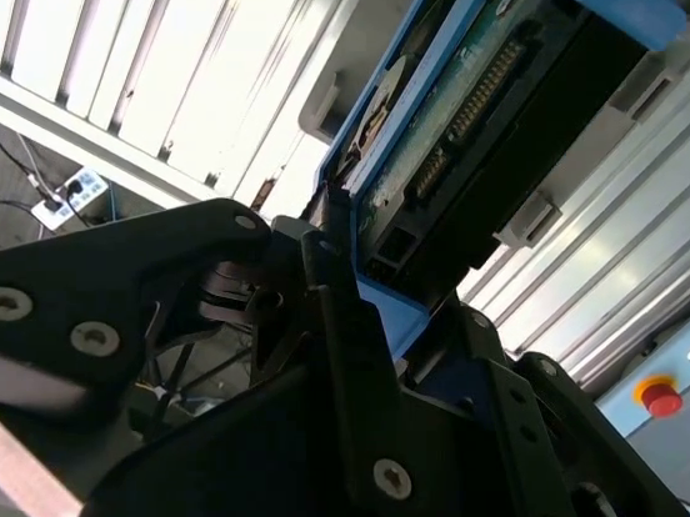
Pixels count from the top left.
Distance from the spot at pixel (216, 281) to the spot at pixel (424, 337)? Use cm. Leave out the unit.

5.7

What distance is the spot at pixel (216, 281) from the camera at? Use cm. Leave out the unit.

10.7

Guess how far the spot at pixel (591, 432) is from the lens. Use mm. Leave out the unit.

103

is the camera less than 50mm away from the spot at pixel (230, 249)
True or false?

False

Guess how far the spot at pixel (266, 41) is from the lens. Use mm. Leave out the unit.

340

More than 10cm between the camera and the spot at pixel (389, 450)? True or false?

False

